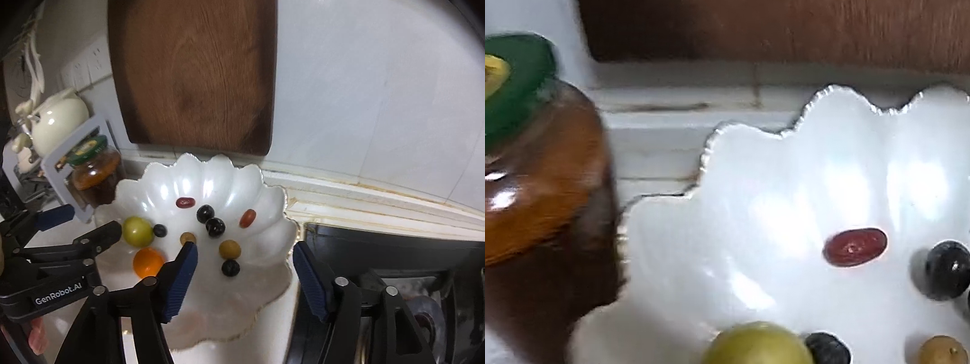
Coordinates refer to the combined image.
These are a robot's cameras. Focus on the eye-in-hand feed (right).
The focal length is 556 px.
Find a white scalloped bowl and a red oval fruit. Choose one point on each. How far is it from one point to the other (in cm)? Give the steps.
White scalloped bowl: pixel (881, 173), depth ≈ 29.5 cm
Red oval fruit: pixel (856, 247), depth ≈ 27.9 cm
Offset across the image ≈ 4.2 cm
Depth offset = 29.5 - 27.9 = 1.6 cm
Total distance = √(offset across the image² + depth offset²) = √(4.2² + 1.6²) = 4.5 cm
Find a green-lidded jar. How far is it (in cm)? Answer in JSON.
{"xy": [493, 173], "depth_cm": 17.9}
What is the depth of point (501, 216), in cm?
18.4
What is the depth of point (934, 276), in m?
0.261
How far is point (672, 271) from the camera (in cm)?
24.0
